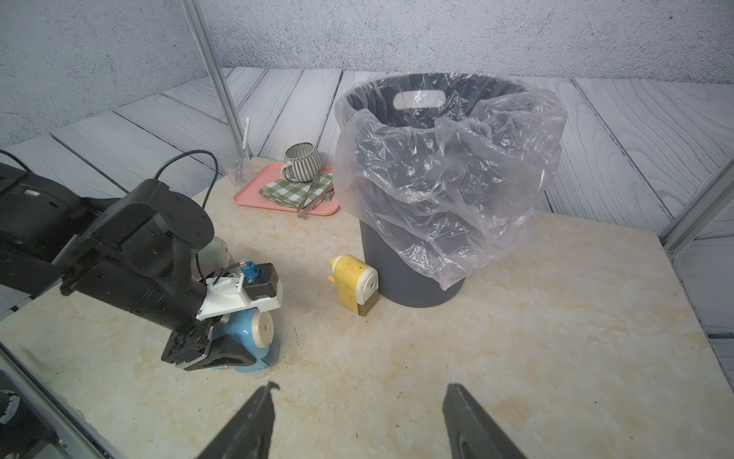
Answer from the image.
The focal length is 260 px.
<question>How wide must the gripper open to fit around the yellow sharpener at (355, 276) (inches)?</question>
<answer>3.6 in</answer>
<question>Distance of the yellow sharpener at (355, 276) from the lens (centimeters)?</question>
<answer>38.3 cm</answer>
